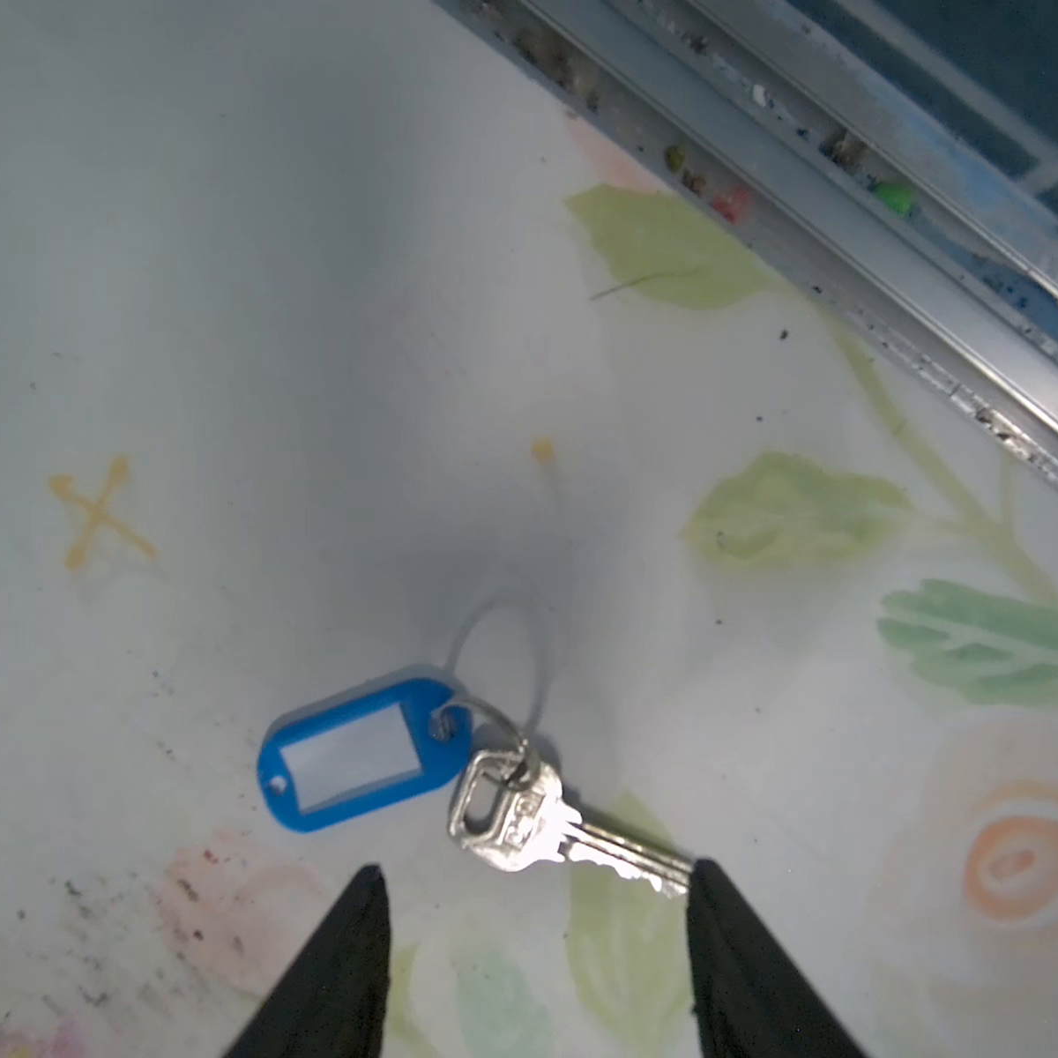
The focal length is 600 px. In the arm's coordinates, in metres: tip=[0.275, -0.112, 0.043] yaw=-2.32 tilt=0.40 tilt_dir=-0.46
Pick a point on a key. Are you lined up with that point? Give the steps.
Key: pixel (548, 835)
Spot straight below the gripper: (542, 797)
Offset right in the image ≈ 0.002 m
Offset up in the image ≈ -0.008 m
Image right, in the arm's axes = (cos(yaw), sin(yaw)) = (cos(-2.32), sin(-2.32)) = (-0.681, -0.732)
Image up, in the arm's axes = (-sin(yaw), cos(yaw)) = (0.732, -0.681)
Move = offset right * image right + offset up * image up = 0.002 * (-0.681, -0.732) + (-0.008) * (0.732, -0.681) = (-0.007, 0.004) m
Target = tip + move = (0.275, -0.112) + (-0.007, 0.004) = (0.268, -0.108) m
Distance to move = sqrt((-0.007)^2 + 0.004^2) = 0.008 m
Lined up (within 0.02 m)? 0.008 < 0.02, so yes
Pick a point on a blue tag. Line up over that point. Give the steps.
Blue tag: pixel (359, 756)
Spot straight below the gripper: (542, 797)
Offset right in the image ≈ -0.038 m
Offset up in the image ≈ 0.007 m
Image right, in the arm's axes = (cos(yaw), sin(yaw)) = (cos(-2.32), sin(-2.32)) = (-0.681, -0.732)
Image up, in the arm's axes = (-sin(yaw), cos(yaw)) = (0.732, -0.681)
Move = offset right * image right + offset up * image up = -0.038 * (-0.681, -0.732) + 0.007 * (0.732, -0.681) = (0.031, 0.023) m
Target = tip + move = (0.275, -0.112) + (0.031, 0.023) = (0.306, -0.089) m
Distance to move = sqrt(0.031^2 + 0.023^2) = 0.039 m
Lined up already (within 0.02 m)? 0.039 >= 0.02, so no
